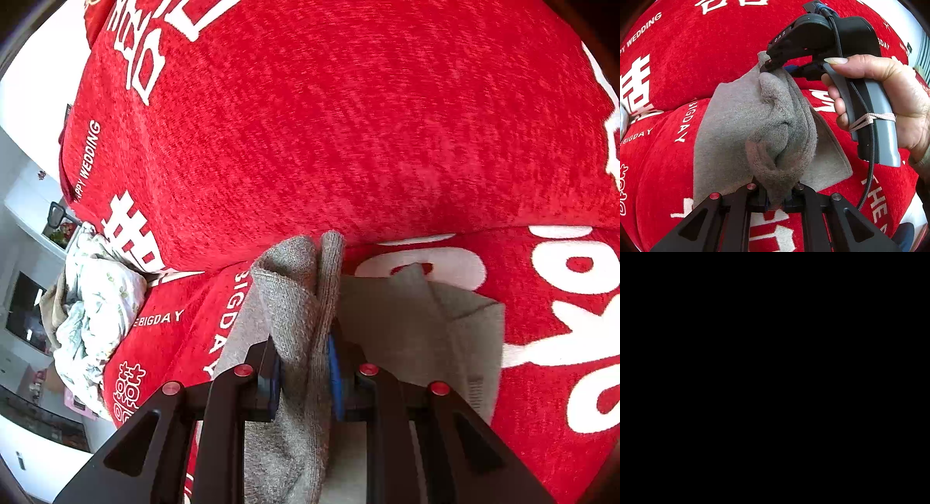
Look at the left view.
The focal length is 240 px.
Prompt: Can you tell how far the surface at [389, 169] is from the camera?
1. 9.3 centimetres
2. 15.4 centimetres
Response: 2

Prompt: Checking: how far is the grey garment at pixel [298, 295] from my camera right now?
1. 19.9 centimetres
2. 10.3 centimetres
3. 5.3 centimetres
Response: 2

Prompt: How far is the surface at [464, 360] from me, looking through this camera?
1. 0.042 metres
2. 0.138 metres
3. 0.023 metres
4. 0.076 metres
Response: 2

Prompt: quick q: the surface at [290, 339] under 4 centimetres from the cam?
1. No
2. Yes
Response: 1

